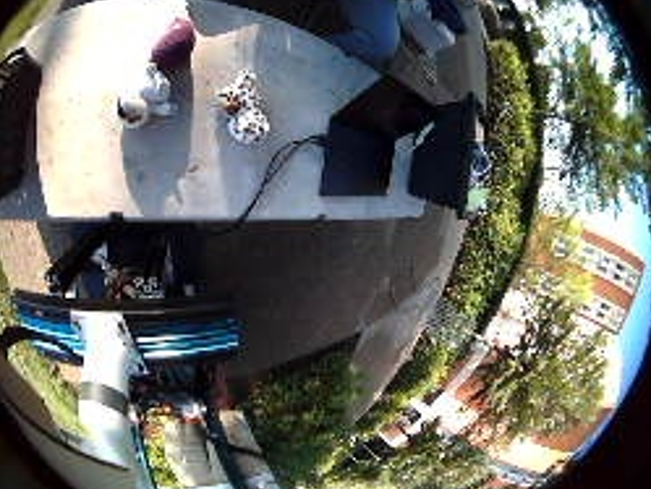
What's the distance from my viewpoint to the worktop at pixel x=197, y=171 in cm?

38.5 centimetres

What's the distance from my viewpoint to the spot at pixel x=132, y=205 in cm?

32.1 centimetres

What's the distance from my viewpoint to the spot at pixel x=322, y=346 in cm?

187.3 centimetres

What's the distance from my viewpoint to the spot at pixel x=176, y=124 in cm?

30.9 centimetres

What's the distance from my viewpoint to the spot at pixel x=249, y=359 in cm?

140.1 centimetres

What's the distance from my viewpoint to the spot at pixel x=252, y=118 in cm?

34.1 centimetres

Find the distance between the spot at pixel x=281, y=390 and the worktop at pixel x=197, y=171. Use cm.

193.1 centimetres

